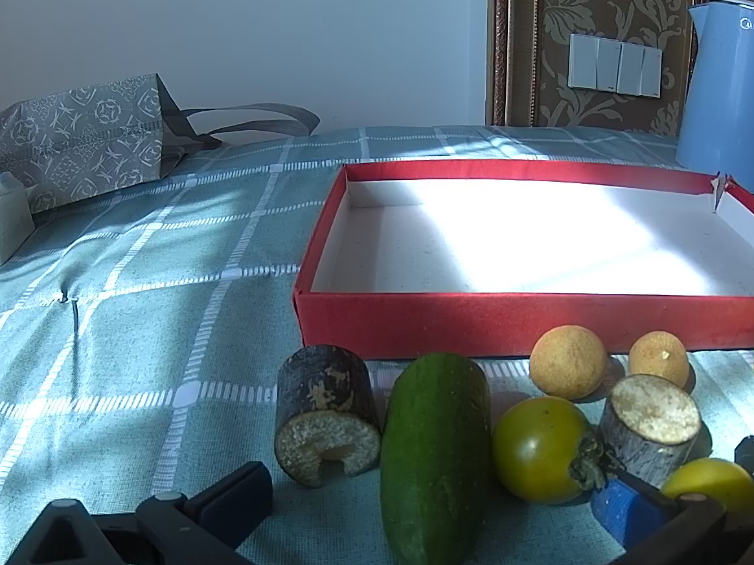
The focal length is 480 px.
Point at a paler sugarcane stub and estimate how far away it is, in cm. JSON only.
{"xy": [651, 430], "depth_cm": 13.3}
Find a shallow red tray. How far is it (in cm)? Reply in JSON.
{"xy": [447, 322], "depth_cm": 19.0}
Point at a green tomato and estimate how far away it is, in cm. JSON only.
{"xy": [541, 449], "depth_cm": 13.2}
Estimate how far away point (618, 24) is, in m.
0.59
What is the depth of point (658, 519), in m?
0.09
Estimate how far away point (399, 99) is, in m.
0.66
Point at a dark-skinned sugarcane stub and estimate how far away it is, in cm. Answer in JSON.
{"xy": [328, 420], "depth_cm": 14.0}
